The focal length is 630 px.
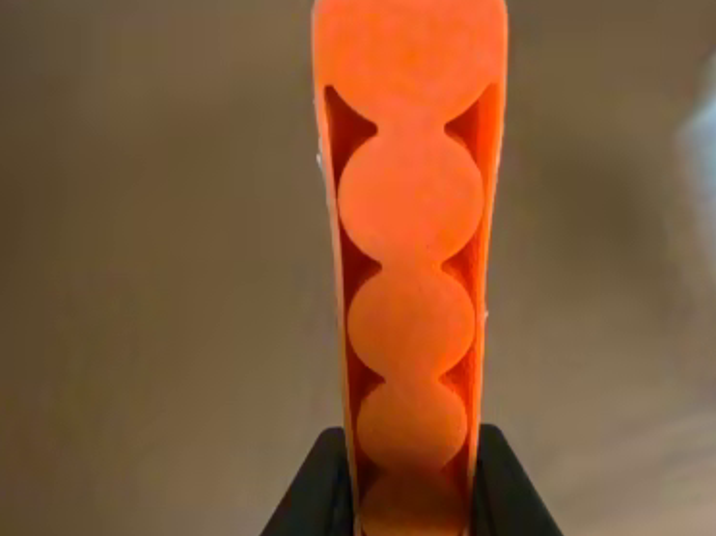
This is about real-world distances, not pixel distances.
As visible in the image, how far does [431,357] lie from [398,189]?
0.02 meters

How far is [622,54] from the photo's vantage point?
0.30 meters

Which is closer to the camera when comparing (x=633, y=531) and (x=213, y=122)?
(x=633, y=531)

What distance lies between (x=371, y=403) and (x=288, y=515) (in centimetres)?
1.5

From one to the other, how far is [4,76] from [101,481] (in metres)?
0.24

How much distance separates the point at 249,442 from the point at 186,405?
0.04 m

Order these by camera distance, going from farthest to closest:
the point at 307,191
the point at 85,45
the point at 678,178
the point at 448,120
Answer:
the point at 85,45
the point at 307,191
the point at 678,178
the point at 448,120

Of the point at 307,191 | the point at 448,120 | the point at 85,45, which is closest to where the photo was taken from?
the point at 448,120

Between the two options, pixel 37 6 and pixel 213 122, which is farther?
pixel 37 6

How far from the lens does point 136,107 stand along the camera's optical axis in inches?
14.22

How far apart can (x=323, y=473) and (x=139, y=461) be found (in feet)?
1.03

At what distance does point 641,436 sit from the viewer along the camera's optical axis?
29.5 cm

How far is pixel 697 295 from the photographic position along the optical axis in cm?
28.9

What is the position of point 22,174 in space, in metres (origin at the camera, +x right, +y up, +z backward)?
(-0.193, 0.055, -0.378)

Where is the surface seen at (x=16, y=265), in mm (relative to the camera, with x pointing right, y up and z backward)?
(-195, 2, -379)

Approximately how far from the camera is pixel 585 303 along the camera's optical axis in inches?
11.88

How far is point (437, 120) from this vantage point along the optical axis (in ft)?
0.20

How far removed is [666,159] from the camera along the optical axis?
29.2 cm

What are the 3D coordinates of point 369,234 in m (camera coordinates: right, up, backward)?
(0.001, 0.004, -0.065)

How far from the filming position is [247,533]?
0.34m

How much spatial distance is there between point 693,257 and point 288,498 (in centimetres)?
27.8

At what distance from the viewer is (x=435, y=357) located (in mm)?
70

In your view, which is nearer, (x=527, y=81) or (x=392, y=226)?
(x=392, y=226)
